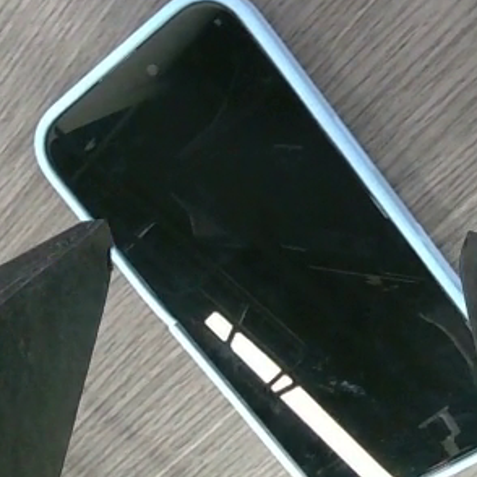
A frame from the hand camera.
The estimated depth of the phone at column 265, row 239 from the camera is 18 centimetres.
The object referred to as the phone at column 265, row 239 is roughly 16 centimetres long.
